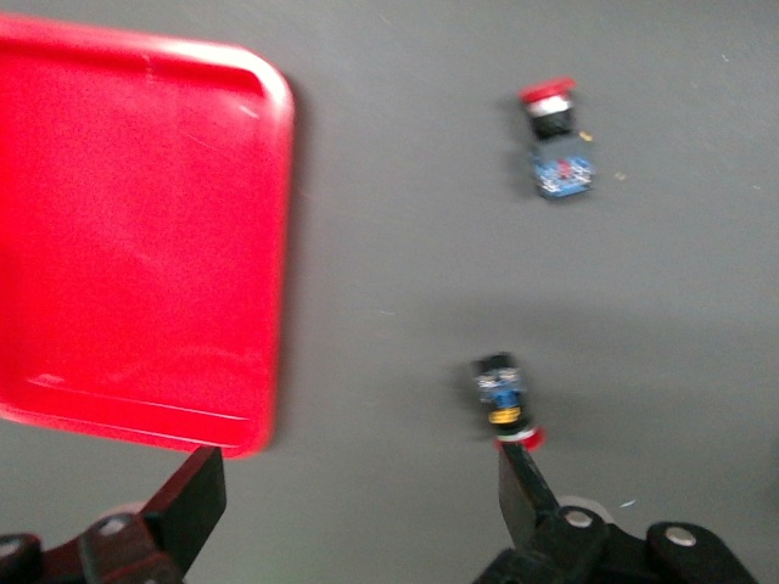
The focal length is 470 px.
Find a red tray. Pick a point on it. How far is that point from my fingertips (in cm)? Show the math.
Where the fingertips would meet: at (363, 475), depth ≈ 16.4 cm
Red tray: at (144, 155), depth ≈ 38.0 cm
Forward = object depth − fingertip depth = 38.0 − 16.4 = 21.6 cm
Right of the fingertips ≈ -19.2 cm
Down from the fingertips ≈ -17.8 cm
Total distance = √(forward² + right² + down²) = √(21.6² + (-19.2)² + (-17.8)²) = 33.9 cm
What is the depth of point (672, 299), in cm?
37.3
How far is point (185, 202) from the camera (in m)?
0.39
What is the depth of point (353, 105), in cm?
35.8
